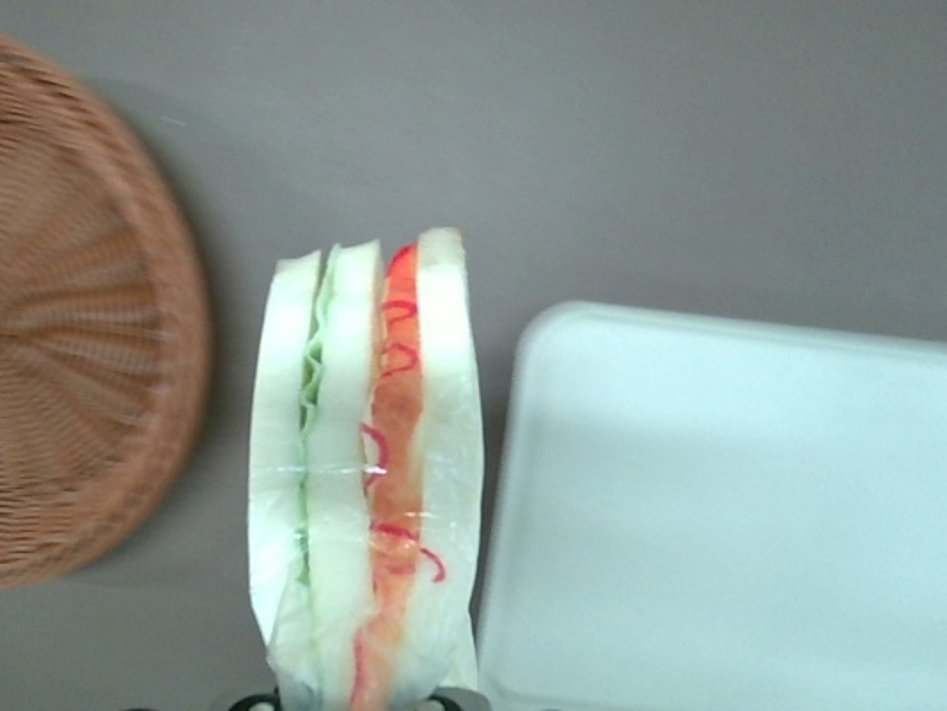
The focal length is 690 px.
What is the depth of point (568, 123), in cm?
36.6
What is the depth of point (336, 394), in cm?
14.1
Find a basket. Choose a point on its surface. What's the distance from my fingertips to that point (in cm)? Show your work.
Where the fingertips would meet: at (367, 655), depth ≈ 16.3 cm
Basket: at (29, 302), depth ≈ 38.8 cm
Forward = object depth - fingertip depth = 38.8 - 16.3 = 22.5 cm
Right of the fingertips ≈ -20.8 cm
Down from the fingertips ≈ -12.8 cm
Straight-line distance = √(forward² + right² + down²) = √(22.5² + (-20.8)² + (-12.8)²) = 33.2 cm
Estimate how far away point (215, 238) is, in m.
0.386
